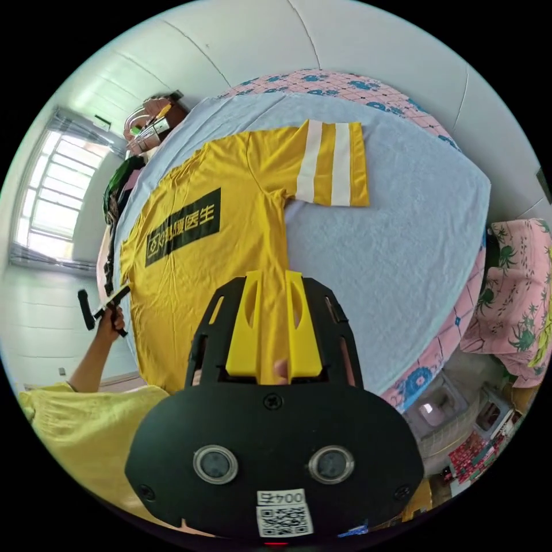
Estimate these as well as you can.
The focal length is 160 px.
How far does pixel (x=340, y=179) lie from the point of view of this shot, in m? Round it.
around 0.23 m
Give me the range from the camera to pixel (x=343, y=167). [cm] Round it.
around 23 cm
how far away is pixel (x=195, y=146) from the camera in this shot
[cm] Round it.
around 41 cm
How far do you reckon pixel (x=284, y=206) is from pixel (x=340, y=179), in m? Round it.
around 0.11 m
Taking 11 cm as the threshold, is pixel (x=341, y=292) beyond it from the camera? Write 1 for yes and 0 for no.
1
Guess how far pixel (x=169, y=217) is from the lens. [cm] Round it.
around 38 cm
